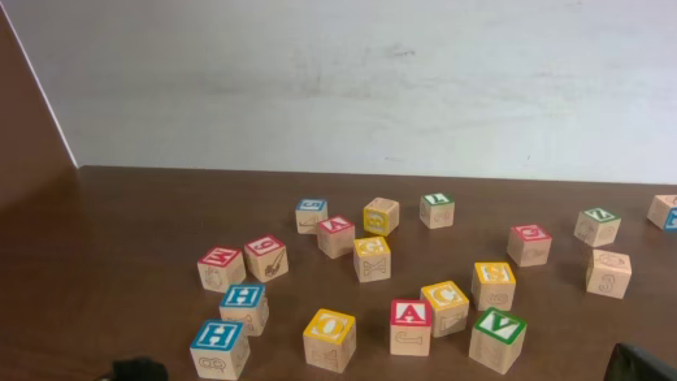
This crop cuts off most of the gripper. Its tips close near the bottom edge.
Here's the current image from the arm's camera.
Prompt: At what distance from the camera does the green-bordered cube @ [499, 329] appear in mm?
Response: 303 millimetres

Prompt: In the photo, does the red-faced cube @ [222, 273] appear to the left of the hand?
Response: yes

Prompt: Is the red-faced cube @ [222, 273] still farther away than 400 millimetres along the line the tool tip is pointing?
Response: no

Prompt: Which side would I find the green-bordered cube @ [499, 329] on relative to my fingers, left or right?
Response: right

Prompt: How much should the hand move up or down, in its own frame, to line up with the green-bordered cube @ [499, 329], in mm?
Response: 127 millimetres down

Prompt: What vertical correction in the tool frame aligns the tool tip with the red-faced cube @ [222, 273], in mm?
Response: 132 millimetres down

